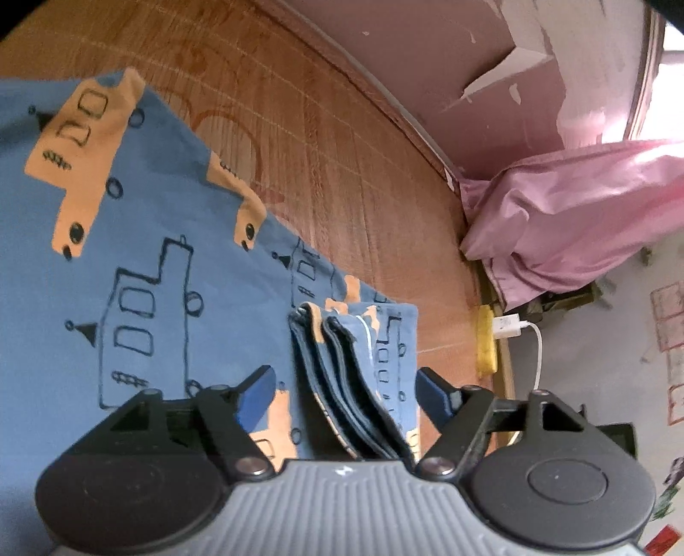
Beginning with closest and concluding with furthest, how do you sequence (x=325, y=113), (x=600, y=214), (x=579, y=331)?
(x=325, y=113)
(x=600, y=214)
(x=579, y=331)

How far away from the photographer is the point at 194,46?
0.153 metres

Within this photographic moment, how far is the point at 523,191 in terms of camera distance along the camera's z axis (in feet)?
1.901

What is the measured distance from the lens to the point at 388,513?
1.76 inches

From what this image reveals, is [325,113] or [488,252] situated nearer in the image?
[325,113]

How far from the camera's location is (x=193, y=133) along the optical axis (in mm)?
152

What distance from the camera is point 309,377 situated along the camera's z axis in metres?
0.176

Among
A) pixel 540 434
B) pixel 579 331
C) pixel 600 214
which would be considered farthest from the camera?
pixel 579 331

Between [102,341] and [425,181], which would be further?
[425,181]

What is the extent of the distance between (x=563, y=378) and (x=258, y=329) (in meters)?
2.258

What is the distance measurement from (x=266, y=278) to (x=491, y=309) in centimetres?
68.0

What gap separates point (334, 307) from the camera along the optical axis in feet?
0.724

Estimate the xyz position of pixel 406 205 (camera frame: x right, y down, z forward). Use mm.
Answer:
(80, -120, 405)

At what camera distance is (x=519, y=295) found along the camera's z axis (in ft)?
2.435

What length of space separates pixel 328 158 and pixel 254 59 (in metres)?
0.114

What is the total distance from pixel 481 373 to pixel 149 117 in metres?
0.646

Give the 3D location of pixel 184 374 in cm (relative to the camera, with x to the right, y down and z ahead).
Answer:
(-7.0, 3.4, 12.4)

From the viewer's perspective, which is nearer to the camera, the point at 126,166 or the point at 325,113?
the point at 126,166

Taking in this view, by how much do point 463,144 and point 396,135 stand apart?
0.300 meters

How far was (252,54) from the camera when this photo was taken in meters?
0.202

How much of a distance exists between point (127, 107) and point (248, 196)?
0.087 m

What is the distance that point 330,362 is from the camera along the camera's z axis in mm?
176

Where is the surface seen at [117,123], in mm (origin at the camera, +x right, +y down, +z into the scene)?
(-110, -83, 107)
